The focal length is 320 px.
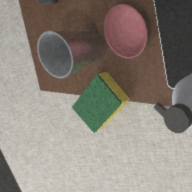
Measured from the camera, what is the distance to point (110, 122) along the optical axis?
668mm

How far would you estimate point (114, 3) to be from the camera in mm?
577

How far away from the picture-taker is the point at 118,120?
0.653 meters

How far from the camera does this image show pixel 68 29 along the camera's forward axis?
659mm

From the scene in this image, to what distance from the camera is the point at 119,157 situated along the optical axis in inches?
26.91

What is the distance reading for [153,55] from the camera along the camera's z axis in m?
0.556
